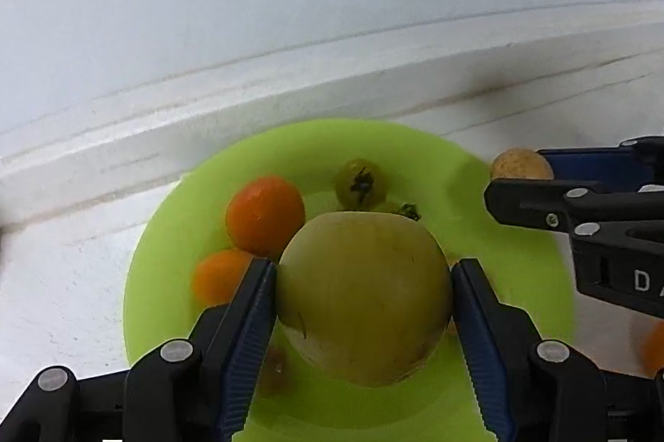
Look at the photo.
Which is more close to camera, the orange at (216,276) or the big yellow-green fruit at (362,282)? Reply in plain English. The big yellow-green fruit is in front.
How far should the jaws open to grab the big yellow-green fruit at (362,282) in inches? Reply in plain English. 1.8 inches or so.
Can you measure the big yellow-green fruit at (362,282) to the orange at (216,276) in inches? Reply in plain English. That's roughly 4.2 inches.
